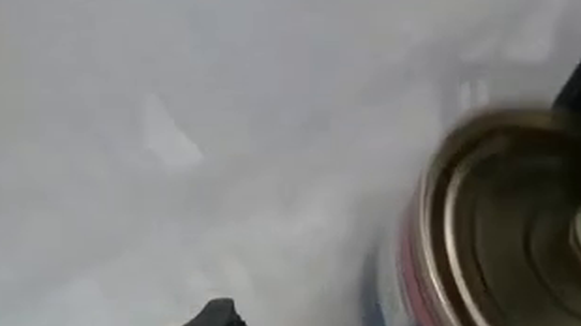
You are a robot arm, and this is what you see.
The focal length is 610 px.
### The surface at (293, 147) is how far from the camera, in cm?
19 centimetres

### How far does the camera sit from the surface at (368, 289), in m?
0.17 metres

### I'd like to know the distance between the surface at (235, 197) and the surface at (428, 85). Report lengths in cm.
9 centimetres

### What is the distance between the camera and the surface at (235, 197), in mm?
178 millimetres

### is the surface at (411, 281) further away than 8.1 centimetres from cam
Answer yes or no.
yes

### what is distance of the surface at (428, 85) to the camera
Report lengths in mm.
228 millimetres

